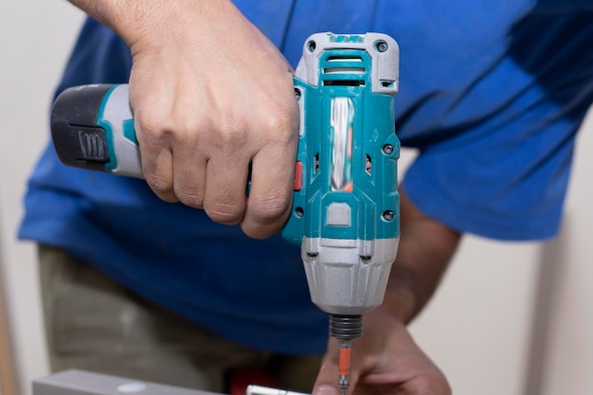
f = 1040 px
- What's the distance from my viewpoint to the vent slot located at (x=343, y=82)? Round it.
- Estimated at 0.59m.
- What's the distance from my viewpoint to pixel (x=454, y=161)? Round it.
- Estimated at 0.84m.
- What's the distance from my viewpoint to pixel (x=519, y=230)? Round it.
- Estimated at 0.85m.
- What's the distance from my viewpoint to pixel (x=203, y=172)? Round it.
- Estimated at 0.61m.
